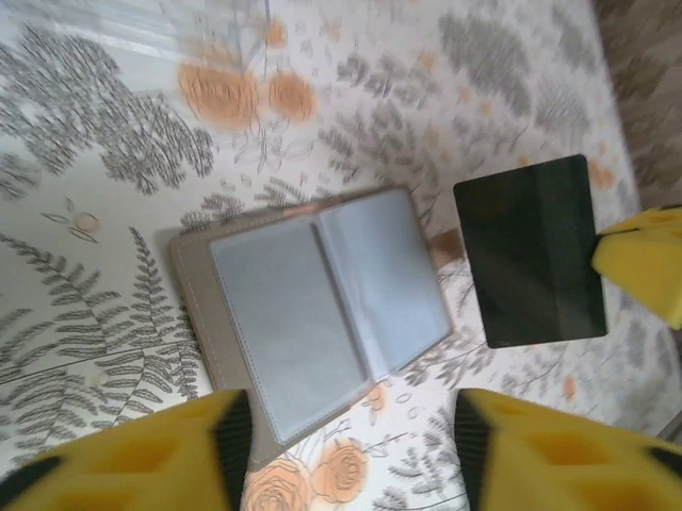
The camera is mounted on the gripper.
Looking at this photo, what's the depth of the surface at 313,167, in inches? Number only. 9.1
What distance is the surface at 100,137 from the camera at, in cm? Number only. 16.5
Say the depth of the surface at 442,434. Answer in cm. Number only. 25.3
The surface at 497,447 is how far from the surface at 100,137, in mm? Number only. 176
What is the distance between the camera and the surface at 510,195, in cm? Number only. 17.4
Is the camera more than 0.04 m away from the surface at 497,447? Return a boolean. True
